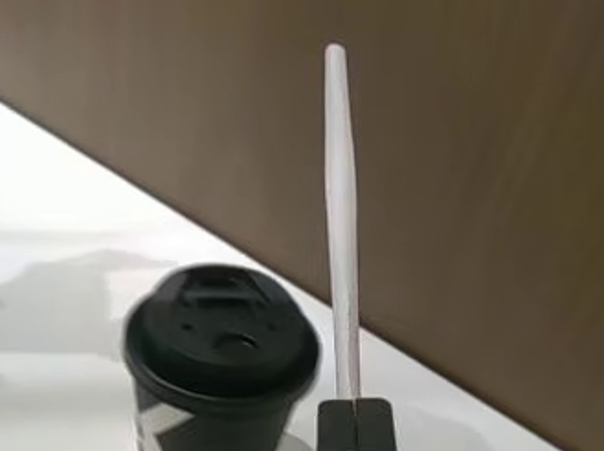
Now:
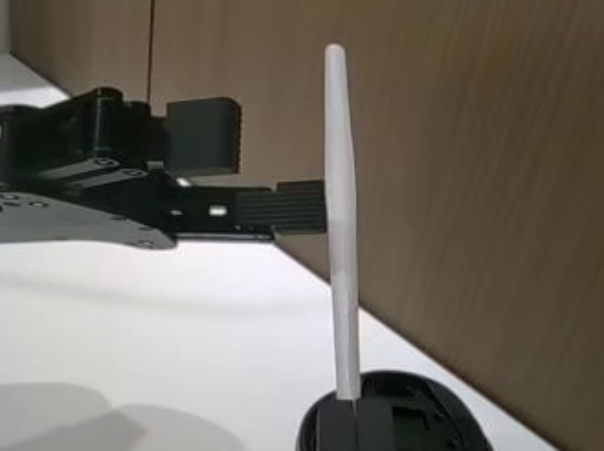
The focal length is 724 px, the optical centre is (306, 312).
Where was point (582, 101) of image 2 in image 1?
[394, 7]
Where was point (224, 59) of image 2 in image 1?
out of view
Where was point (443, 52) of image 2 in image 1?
out of view
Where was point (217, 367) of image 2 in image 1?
[57, 294]
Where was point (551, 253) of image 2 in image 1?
[377, 159]
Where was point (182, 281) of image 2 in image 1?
[18, 214]
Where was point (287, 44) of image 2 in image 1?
out of view
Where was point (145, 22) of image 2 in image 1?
out of view
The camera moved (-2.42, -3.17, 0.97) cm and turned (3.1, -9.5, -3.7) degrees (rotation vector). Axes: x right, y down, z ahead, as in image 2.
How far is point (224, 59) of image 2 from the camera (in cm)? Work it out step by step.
In image 1: out of view, so can't triangulate
Depth: about 64.3 cm
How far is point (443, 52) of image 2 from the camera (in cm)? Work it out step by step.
In image 1: out of view, so can't triangulate
Depth: about 46.6 cm
